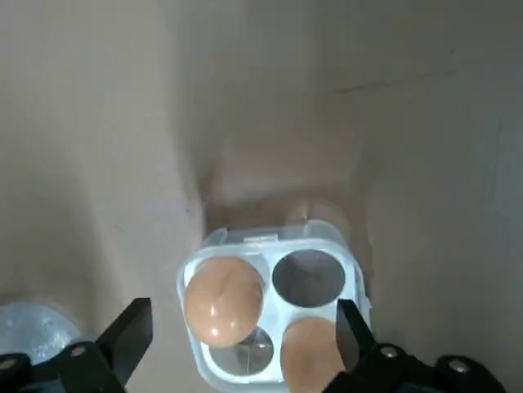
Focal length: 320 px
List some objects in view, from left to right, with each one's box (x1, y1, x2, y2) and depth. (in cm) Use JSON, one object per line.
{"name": "clear plastic egg tray", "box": [177, 220, 370, 392], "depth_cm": 20.3}
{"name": "brown egg", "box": [184, 257, 263, 348], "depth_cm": 15.8}
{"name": "brown egg", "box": [281, 318, 345, 393], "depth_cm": 17.7}

